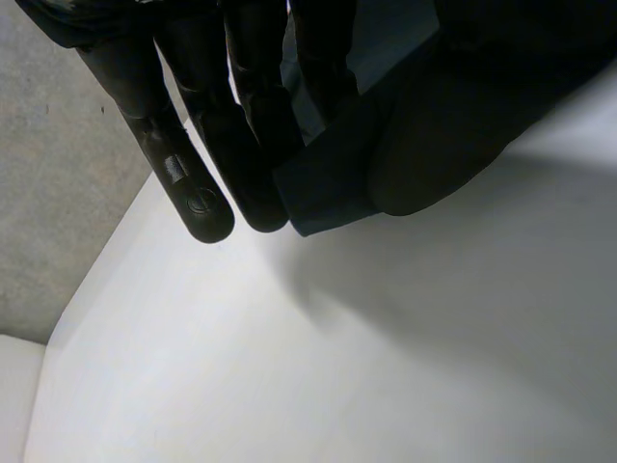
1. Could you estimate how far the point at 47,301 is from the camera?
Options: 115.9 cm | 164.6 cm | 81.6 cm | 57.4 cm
57.4 cm
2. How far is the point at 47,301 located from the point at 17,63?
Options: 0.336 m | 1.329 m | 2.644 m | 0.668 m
0.336 m
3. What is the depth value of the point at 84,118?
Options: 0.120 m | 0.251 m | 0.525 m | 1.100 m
0.525 m
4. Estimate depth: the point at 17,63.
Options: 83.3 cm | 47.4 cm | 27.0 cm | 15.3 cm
47.4 cm
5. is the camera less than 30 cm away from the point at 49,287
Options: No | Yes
No
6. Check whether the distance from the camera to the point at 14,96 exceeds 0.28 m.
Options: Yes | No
Yes
